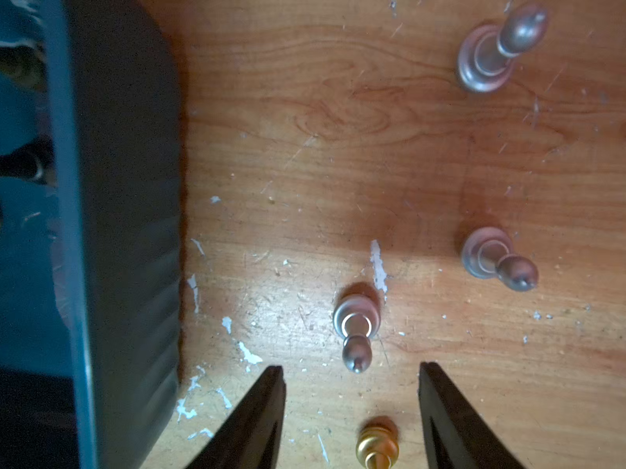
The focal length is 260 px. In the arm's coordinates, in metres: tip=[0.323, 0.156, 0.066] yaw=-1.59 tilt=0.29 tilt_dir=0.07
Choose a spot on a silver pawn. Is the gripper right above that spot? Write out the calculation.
Silver pawn: at (355, 325)
Going straight down, the gripper lands at: (354, 347)
Gap right in the image ≈ 0.000 m
Gap up in the image ≈ -0.001 m
Image right, in the arm's axes = (cos(yaw), sin(yaw)) = (cos(-1.59), sin(-1.59)) = (-0.019, -1.000)
Image up, in the arm's axes = (-sin(yaw), cos(yaw)) = (1.000, -0.019)
Move = gap right × image right + gap up × image up = 0.000 × (-0.019, -1.000) + (-0.001) × (1.000, -0.019) = (-0.001, 0.000) m
Goal = tip + move = (0.323, 0.156) + (-0.001, 0.000) = (0.322, 0.156) m
Length of the move = √((-0.001)² + 0.000²) = 0.001 m
Lined up (within 0.02 m)? 0.001 < 0.02, so yes
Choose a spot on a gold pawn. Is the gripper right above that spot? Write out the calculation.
Gold pawn: at (376, 447)
Going straight down, the gripper lands at: (354, 347)
Gap right in the image ≈ 0.013 m
Gap up in the image ≈ -0.080 m
Image right, in the arm's axes = (cos(yaw), sin(yaw)) = (cos(-1.59), sin(-1.59)) = (-0.019, -1.000)
Image up, in the arm's axes = (-sin(yaw), cos(yaw)) = (1.000, -0.019)
Move = gap right × image right + gap up × image up = 0.013 × (-0.019, -1.000) + (-0.080) × (1.000, -0.019) = (-0.080, -0.011) m
Goal = tip + move = (0.323, 0.156) + (-0.080, -0.011) = (0.243, 0.145) m
Length of the move = √((-0.080)² + (-0.011)²) = 0.081 m
Lined up (within 0.02 m)? 0.081 ≥ 0.02, so no
